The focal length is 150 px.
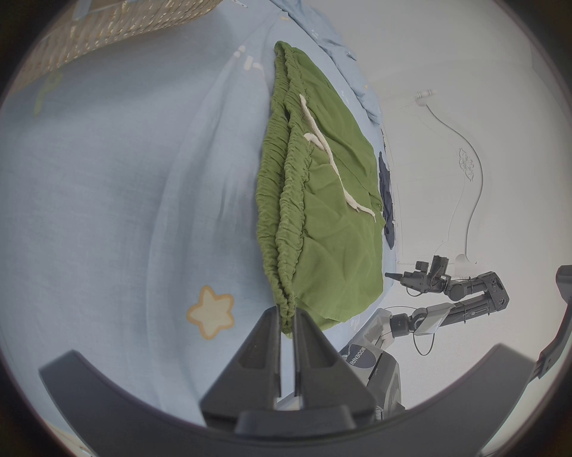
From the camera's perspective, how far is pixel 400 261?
0.82m

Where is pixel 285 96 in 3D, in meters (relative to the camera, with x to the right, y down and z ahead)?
(-0.001, -0.150, 0.142)

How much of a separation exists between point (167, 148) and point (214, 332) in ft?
0.41

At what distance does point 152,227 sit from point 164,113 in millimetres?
76

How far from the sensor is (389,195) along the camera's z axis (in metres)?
0.64

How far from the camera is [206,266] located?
9.2cm

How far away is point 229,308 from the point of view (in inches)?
3.99

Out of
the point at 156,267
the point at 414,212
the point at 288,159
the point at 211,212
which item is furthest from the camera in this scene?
the point at 414,212

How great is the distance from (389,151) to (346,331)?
4.007ft

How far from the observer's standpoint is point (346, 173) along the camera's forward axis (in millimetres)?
229

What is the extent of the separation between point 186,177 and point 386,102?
1.65 meters

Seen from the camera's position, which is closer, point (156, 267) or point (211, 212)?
point (156, 267)

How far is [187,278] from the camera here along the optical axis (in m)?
0.08

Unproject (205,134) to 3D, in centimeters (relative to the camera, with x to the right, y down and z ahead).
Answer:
(-5.8, -6.9, 9.3)

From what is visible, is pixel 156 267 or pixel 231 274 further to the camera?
pixel 231 274

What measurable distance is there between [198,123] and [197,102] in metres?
0.02

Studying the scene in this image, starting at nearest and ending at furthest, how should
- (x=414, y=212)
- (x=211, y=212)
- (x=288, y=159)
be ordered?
(x=211, y=212) → (x=288, y=159) → (x=414, y=212)

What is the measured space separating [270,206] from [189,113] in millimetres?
93

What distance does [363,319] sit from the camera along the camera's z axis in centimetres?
34.4

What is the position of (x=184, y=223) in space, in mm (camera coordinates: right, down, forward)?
(-62, -3, 84)

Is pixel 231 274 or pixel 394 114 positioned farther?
pixel 394 114

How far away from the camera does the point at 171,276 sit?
0.07 metres

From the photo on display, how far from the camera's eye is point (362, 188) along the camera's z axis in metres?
0.27
